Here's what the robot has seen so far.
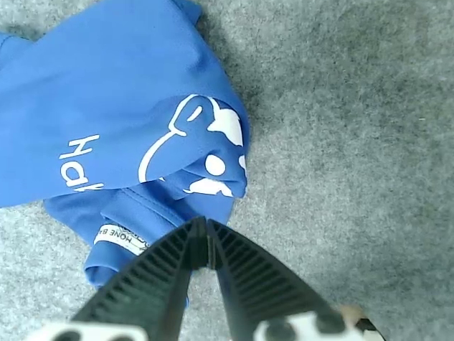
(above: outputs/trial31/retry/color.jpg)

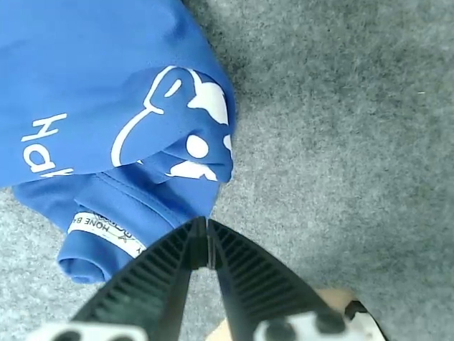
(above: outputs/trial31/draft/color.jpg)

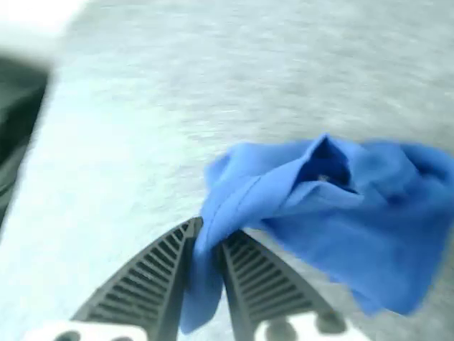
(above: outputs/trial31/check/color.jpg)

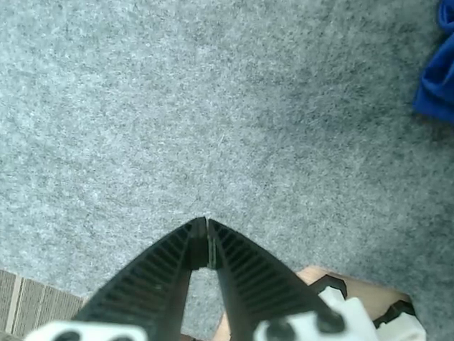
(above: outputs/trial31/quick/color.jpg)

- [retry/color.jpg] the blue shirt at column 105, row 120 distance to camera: 7.0 inches
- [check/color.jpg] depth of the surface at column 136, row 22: 19.8 inches
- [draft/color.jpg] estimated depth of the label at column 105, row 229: 7.2 inches
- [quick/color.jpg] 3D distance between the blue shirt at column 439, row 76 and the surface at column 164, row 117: 6.1 inches
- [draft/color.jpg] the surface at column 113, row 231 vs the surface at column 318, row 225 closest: the surface at column 113, row 231
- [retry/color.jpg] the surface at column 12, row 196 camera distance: 7.3 inches
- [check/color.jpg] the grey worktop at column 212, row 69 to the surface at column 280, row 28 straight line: 3.8 inches
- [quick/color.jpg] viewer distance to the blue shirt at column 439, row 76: 6.8 inches
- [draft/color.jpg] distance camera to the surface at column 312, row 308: 3.0 inches
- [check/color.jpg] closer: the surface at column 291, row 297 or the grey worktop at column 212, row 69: the surface at column 291, row 297
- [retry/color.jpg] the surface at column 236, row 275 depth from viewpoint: 3.8 inches
